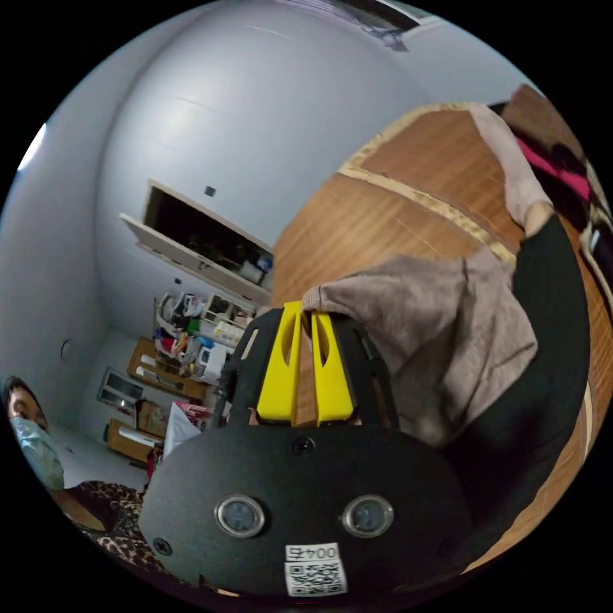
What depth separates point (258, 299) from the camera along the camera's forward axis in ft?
7.846

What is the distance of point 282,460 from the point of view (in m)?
0.041

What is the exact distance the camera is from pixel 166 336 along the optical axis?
2.617 m

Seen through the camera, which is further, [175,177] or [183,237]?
[183,237]

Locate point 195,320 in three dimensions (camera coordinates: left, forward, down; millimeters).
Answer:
(1800, 2546, 136)

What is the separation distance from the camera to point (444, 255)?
0.281 m

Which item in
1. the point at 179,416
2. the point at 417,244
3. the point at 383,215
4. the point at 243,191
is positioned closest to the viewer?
the point at 417,244

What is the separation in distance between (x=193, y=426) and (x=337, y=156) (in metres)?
2.751

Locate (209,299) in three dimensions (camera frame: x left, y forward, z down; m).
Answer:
(1.520, 2.530, -0.204)

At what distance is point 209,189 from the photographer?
154.4cm

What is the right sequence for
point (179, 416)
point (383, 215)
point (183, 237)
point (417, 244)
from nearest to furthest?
point (417, 244) → point (383, 215) → point (179, 416) → point (183, 237)

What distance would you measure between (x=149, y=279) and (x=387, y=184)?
3529 mm

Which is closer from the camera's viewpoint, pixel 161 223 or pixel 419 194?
pixel 419 194

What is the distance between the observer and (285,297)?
750mm

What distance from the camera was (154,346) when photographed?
3505 millimetres

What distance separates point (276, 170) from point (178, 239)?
1.906 metres

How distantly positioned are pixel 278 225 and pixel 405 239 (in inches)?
74.01

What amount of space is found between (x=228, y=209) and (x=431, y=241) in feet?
6.986

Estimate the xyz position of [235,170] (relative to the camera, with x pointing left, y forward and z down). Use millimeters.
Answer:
(738, 1422, -1465)

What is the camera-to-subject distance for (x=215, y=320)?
257.6cm

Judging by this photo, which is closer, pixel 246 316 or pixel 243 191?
pixel 243 191

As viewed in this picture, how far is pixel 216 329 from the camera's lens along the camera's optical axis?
251.6cm

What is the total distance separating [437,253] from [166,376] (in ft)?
16.873
